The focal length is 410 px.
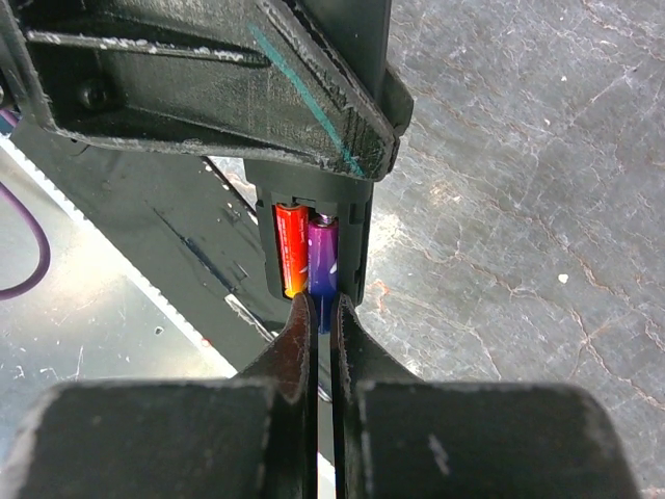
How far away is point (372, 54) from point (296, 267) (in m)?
0.074

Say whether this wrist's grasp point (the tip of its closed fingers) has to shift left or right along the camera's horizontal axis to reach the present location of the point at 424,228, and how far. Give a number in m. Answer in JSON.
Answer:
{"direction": "right", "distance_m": 0.071}

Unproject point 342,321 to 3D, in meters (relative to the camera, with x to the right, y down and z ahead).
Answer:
(0.003, 0.020, 0.113)

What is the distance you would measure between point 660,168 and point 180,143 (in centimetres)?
29.7

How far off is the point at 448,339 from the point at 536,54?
0.688ft

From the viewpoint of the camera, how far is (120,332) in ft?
1.230

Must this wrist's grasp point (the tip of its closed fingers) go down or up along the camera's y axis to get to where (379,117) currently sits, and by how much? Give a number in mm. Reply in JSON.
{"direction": "up", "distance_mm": 47}

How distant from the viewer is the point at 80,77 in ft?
0.308

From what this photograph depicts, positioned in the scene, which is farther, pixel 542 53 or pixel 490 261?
pixel 490 261

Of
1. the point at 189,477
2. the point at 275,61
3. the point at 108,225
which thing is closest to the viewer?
the point at 189,477

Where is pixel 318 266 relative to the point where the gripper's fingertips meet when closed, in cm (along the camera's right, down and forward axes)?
(-0.2, -1.3, -1.4)

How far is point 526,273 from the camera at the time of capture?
296 mm

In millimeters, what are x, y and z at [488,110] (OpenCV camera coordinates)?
(103, -91, 263)

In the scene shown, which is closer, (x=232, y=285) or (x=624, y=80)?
(x=624, y=80)

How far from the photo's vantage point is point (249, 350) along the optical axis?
0.356m

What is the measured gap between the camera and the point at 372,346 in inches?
3.73

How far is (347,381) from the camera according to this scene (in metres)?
0.075

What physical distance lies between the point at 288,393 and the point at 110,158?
31.5 centimetres

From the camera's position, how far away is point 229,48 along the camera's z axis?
0.085 metres

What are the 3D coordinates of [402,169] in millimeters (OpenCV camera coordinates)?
(50, -56, 285)

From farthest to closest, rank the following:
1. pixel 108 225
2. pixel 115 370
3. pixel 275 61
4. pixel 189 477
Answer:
pixel 115 370, pixel 108 225, pixel 275 61, pixel 189 477

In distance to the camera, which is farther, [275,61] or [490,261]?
[490,261]

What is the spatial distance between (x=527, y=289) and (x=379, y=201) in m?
0.128

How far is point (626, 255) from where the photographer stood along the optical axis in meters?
0.280

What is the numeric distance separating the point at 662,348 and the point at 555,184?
0.507 feet

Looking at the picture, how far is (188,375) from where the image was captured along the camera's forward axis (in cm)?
38.0

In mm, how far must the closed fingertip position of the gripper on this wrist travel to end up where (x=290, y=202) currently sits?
44
